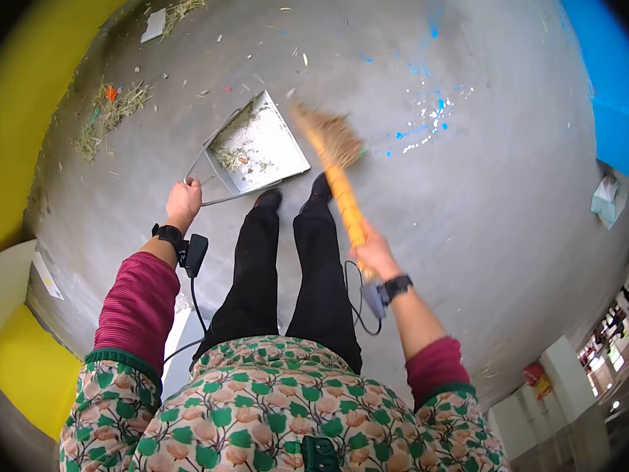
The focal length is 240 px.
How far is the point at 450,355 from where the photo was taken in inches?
11.24

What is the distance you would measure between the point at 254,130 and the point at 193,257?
2.197ft

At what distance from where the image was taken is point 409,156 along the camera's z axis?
92.7 centimetres

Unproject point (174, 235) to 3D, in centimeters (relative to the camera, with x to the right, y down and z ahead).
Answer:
(-22.4, -0.2, 34.3)

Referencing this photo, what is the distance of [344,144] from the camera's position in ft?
2.521

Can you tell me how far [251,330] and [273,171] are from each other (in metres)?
0.681

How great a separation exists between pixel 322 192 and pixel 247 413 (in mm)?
851

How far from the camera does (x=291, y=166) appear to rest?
0.919m

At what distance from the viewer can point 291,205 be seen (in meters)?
1.019

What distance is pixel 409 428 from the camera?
0.159m

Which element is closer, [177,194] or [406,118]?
[177,194]

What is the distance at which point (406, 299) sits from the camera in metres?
0.374

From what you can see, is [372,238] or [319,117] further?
[319,117]

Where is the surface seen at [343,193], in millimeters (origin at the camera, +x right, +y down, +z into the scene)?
(70, -104, 583)

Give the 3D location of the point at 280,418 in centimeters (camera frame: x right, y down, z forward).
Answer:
(-2.7, 14.5, 15.1)

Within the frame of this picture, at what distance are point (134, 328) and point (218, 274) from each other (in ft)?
3.480

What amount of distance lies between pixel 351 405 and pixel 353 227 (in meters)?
0.402

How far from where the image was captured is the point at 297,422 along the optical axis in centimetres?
15.3

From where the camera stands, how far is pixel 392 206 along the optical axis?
103.0 centimetres

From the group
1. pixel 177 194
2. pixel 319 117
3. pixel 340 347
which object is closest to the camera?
pixel 177 194

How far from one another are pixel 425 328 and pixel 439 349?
0.136 ft

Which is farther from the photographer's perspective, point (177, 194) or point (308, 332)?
point (308, 332)

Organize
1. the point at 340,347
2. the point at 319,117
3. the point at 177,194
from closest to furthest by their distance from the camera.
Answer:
the point at 177,194 → the point at 340,347 → the point at 319,117
